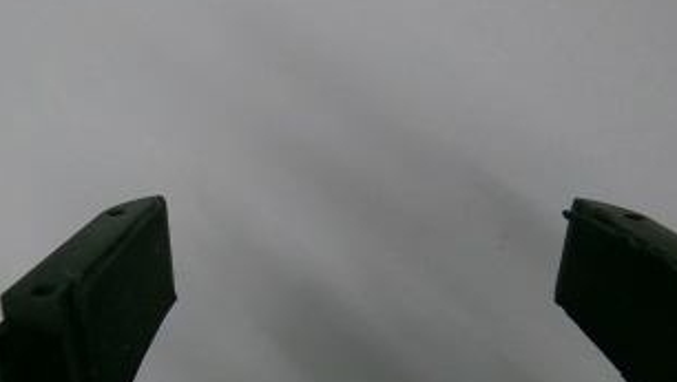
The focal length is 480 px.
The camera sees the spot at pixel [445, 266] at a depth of 144 millimeters.
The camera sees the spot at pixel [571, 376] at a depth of 137 millimeters.
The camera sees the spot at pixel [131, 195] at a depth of 144 millimeters.
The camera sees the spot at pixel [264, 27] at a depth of 163 millimeters.
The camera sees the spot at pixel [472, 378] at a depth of 135 millimeters.
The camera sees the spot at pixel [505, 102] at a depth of 161 millimeters.
